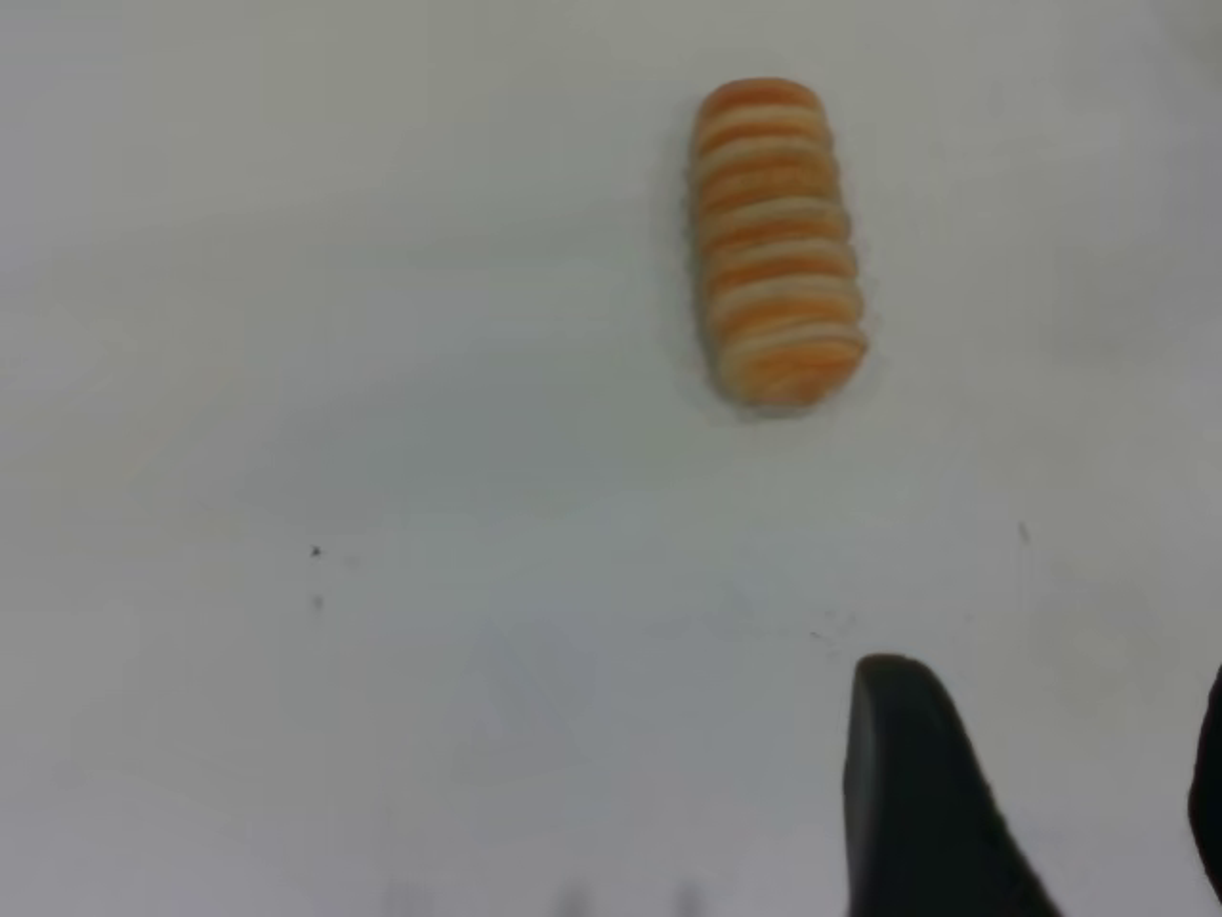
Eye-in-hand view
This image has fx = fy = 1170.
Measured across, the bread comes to six centimetres.
